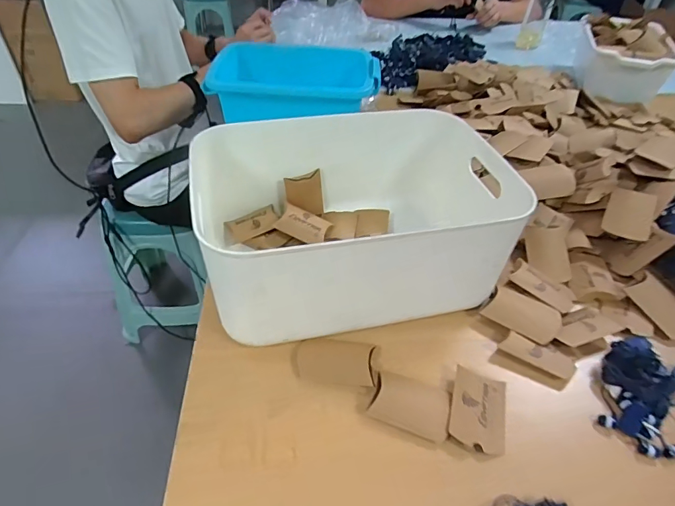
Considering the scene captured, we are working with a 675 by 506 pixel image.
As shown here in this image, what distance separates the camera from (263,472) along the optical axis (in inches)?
16.19

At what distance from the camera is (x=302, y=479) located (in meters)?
0.407

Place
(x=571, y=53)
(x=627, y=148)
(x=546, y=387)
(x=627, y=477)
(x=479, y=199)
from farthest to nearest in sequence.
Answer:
(x=571, y=53), (x=627, y=148), (x=479, y=199), (x=546, y=387), (x=627, y=477)

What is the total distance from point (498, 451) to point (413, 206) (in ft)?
1.264

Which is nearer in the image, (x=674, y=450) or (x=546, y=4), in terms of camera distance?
(x=674, y=450)

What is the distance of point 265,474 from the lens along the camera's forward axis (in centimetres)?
41.0

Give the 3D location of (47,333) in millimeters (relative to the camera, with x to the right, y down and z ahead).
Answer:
(-964, 268, 1455)

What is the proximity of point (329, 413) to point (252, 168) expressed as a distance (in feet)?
1.237

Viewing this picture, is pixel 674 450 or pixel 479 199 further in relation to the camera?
pixel 479 199

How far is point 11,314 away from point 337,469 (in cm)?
156.9

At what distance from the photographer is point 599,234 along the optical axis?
634 mm

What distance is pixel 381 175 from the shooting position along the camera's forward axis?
2.357 ft

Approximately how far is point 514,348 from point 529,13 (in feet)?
4.569

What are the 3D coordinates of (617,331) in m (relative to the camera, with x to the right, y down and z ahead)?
(0.348, 0.097, 0.542)

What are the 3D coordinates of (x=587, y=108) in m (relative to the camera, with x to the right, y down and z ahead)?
(0.582, -0.335, 1.018)

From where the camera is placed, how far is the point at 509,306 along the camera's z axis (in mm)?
547

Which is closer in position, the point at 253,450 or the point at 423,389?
the point at 253,450

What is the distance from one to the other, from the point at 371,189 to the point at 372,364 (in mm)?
336

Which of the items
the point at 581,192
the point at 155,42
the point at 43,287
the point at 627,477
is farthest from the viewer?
the point at 43,287

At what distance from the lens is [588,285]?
0.593 meters

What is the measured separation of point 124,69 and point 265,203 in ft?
1.486

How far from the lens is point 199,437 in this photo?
430 mm

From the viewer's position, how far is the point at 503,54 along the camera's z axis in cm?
148.7
